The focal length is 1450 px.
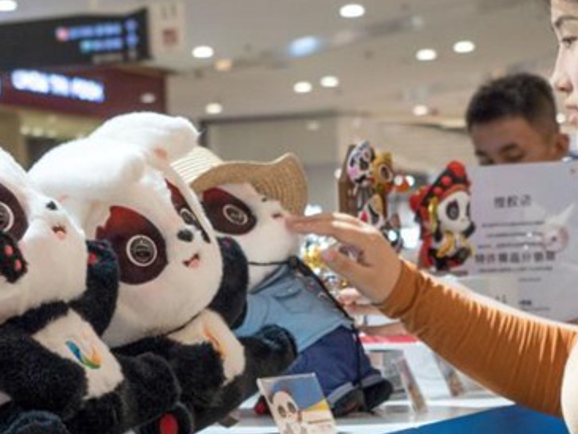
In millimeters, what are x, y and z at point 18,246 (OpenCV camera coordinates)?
(-262, 28, 1390)

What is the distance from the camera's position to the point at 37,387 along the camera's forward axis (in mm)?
1398

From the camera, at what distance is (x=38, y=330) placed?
1.45 m

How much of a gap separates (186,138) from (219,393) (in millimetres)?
339

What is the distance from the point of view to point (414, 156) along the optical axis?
4.68m

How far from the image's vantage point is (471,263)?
273 centimetres

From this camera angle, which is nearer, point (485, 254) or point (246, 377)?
point (246, 377)

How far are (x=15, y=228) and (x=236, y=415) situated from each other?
0.68 m

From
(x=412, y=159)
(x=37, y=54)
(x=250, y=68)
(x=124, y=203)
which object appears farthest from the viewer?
(x=250, y=68)

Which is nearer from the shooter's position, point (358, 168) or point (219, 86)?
point (358, 168)

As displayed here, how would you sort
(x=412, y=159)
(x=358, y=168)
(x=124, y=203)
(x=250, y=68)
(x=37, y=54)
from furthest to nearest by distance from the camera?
(x=250, y=68) → (x=37, y=54) → (x=412, y=159) → (x=358, y=168) → (x=124, y=203)

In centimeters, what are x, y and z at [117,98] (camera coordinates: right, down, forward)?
(-148, -102, 1246)

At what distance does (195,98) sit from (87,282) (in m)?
14.4

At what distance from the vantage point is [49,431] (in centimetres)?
136

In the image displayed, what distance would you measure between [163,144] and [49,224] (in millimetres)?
331

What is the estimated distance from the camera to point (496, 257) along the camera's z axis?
8.85ft

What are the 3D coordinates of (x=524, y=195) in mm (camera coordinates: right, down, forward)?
(435, -39, 2702)

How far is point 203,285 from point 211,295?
30 mm

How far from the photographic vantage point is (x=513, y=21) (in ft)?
39.2

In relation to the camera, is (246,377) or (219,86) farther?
(219,86)

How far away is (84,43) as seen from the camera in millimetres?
8551

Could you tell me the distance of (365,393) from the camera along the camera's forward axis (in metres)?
2.06

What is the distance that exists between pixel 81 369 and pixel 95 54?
7255 mm
